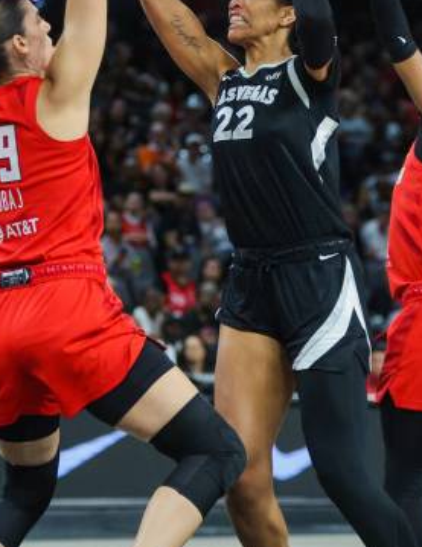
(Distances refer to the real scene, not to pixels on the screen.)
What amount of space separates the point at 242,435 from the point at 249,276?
1.71 feet

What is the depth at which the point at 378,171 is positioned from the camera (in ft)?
72.1

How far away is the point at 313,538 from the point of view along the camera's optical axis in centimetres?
1336

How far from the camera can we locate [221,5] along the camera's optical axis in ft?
77.7

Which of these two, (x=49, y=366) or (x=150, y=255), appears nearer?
(x=49, y=366)

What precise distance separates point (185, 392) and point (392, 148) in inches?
702

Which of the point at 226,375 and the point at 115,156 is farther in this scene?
the point at 115,156

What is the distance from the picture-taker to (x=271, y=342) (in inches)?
226

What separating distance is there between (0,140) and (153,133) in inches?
566

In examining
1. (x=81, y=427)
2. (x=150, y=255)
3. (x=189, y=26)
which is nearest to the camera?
(x=189, y=26)

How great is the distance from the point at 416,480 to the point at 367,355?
558 millimetres

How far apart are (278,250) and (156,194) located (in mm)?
12853

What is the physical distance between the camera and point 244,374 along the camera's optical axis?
5.74 meters

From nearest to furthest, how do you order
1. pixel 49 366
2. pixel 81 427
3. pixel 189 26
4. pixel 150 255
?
pixel 49 366, pixel 189 26, pixel 81 427, pixel 150 255

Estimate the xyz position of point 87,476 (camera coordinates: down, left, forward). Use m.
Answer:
(1.47, 0.90, 12.73)

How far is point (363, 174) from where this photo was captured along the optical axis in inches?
865

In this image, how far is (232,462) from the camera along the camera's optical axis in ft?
17.5

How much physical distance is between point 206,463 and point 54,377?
1.73 ft

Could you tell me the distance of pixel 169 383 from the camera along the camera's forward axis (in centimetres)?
530

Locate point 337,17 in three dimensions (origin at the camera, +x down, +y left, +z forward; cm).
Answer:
(-384, -190, 2617)

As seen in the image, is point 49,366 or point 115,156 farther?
point 115,156

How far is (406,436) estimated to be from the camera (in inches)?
236

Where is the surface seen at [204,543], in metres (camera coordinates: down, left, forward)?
(1.97, 0.04, 12.82)
